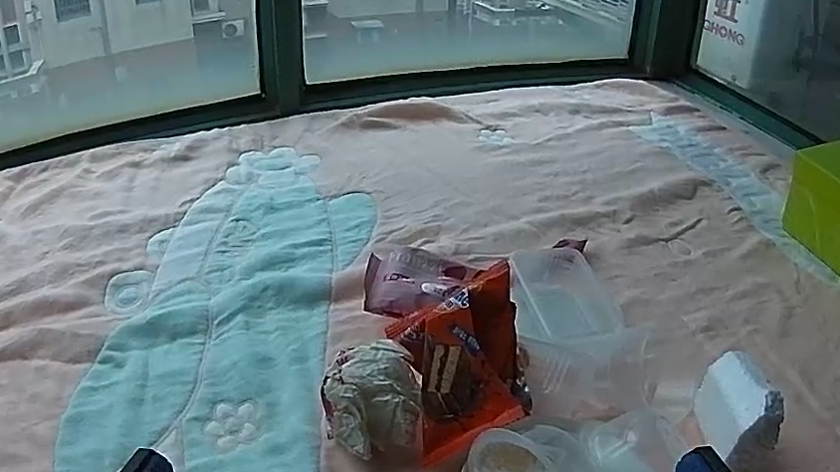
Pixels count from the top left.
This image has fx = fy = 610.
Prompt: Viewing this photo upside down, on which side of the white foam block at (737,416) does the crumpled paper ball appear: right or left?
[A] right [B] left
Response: A

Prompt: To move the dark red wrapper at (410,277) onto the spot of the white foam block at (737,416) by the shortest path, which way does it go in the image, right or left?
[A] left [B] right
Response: B

